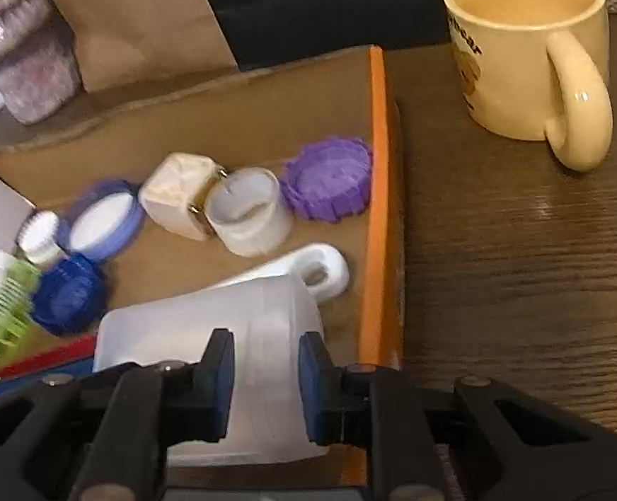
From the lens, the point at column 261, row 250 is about 28.7 cm away.
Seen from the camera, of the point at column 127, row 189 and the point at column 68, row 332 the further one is the point at column 127, row 189.
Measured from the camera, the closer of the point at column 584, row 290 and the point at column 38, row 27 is the point at column 584, row 290.
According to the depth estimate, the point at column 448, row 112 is 31.7 cm from the camera.
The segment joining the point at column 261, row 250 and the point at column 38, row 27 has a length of 40.0 cm.
